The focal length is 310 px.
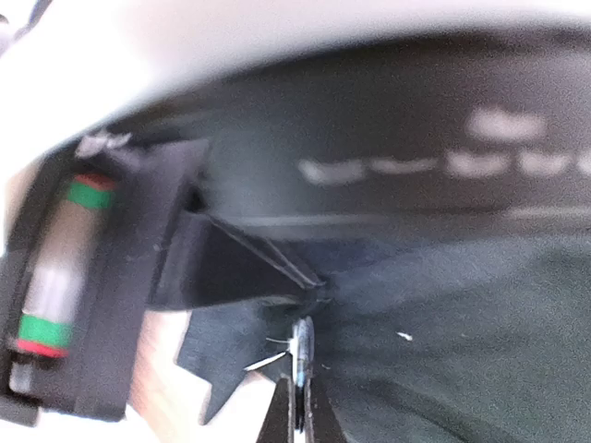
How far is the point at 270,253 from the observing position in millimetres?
97

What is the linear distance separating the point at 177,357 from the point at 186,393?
0.107 feet

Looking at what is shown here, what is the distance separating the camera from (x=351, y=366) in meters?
0.159

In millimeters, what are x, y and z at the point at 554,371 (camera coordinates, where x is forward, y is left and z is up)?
(110, -131, -78)

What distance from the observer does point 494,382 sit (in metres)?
0.127

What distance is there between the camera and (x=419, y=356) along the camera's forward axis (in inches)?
5.82

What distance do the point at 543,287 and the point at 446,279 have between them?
0.055m

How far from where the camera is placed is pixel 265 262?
0.091 metres

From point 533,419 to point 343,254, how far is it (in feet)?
0.477

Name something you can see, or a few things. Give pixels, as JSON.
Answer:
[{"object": "thin silvery brooch", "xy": [302, 344]}]

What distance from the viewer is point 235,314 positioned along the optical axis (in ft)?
0.591

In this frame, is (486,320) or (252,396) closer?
(486,320)

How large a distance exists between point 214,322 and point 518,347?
0.177m

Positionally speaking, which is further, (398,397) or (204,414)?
(204,414)

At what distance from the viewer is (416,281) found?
6.25 inches

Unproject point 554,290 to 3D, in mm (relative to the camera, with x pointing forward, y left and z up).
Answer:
(122, -132, -37)

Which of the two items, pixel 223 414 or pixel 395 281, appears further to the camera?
pixel 223 414

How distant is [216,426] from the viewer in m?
0.185
